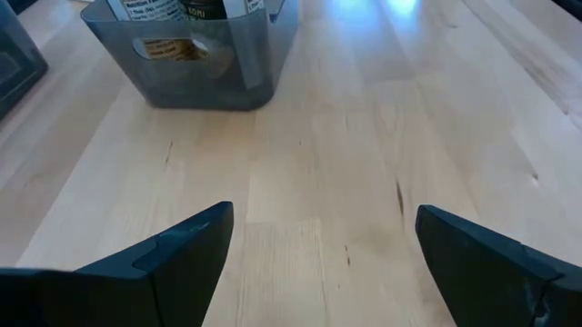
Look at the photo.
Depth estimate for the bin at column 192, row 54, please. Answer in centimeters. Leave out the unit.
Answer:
22
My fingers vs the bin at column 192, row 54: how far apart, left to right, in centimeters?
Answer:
9 to the left
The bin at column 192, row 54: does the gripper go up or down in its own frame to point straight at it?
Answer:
up
